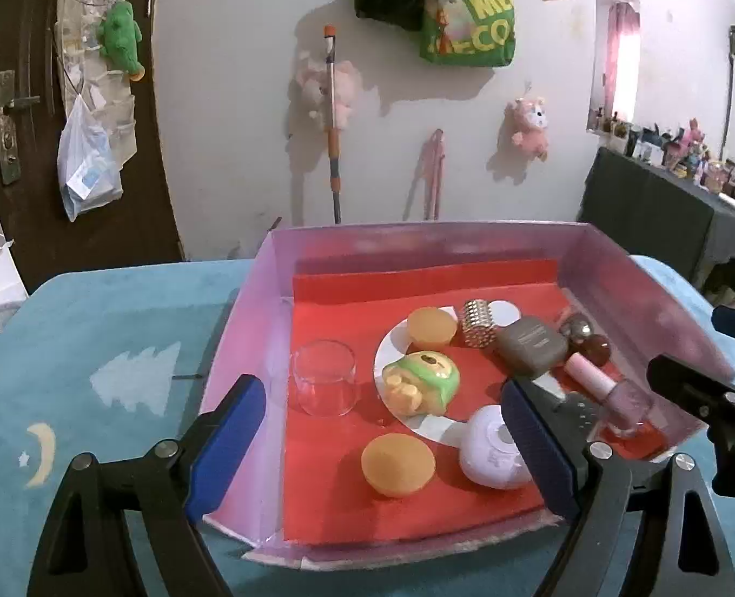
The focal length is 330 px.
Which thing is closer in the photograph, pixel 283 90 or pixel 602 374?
pixel 602 374

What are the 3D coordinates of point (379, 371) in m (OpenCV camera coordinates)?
(0.008, 0.051, 0.230)

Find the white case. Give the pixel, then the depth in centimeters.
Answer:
(487,455), 14.9 centimeters

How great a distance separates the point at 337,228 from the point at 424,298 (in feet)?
0.32

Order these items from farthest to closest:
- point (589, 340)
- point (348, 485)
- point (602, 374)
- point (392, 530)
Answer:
1. point (589, 340)
2. point (602, 374)
3. point (348, 485)
4. point (392, 530)

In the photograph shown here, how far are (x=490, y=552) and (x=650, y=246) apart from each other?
1280mm

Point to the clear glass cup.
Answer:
(324,385)

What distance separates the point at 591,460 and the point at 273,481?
0.16 meters

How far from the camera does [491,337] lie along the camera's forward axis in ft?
0.79

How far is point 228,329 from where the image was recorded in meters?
0.16

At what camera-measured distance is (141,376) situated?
21.9cm

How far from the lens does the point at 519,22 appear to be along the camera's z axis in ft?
2.68

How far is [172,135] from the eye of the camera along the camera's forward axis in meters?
1.00

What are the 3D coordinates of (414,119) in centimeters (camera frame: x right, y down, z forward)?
(16.1, -63.6, 105.9)

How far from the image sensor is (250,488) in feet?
0.46

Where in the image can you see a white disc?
(384, 360)

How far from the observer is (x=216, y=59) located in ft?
2.81

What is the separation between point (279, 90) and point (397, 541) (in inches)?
48.05

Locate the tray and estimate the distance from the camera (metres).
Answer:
(649, 296), 0.208 metres

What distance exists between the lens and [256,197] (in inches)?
47.10

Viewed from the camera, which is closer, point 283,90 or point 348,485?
point 348,485

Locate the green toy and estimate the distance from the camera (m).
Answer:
[422, 382], 0.182 m
